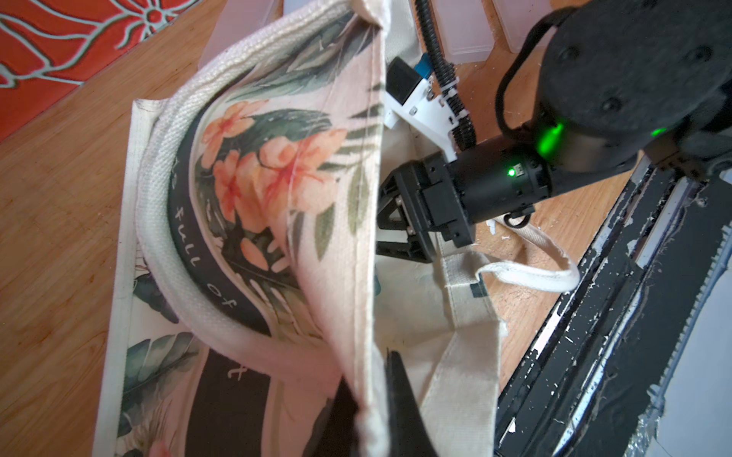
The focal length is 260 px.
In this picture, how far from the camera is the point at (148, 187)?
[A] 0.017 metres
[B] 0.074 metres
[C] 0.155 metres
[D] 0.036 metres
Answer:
C
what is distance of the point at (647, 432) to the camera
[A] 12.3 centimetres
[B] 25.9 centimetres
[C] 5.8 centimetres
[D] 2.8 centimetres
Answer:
B
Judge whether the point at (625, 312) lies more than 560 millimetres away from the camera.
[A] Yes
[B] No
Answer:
B
